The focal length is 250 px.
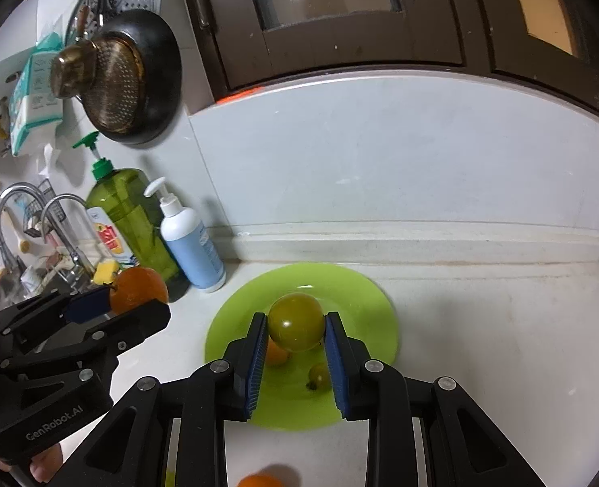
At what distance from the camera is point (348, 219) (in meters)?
0.335

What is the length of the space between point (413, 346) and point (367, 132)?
0.799 feet

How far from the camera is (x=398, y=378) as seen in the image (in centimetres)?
7.0

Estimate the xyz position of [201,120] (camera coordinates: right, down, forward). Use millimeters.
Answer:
(-131, -166, 287)

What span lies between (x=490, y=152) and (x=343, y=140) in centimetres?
18.5

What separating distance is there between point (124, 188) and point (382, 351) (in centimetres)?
37.4

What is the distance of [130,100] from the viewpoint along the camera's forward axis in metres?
0.234

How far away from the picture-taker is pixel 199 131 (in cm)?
29.8

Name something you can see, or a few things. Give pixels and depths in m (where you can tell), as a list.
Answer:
- small greenish fruit [318,376]: 0.208 m
- small orange fruit [278,354]
- yellow-green round fruit [296,322]: 0.109 m

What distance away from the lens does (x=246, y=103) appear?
0.861 feet

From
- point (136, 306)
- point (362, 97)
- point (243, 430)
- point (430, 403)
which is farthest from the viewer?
point (362, 97)

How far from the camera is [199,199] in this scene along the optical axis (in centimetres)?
37.6

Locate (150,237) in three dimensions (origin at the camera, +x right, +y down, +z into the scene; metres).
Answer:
(-0.215, -0.010, 0.313)

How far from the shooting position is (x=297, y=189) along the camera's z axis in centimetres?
32.6

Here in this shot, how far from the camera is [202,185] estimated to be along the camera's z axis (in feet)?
1.173

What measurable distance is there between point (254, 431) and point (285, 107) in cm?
35.2

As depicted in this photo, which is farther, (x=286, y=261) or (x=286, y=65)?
(x=286, y=261)

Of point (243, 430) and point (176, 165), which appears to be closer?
point (243, 430)
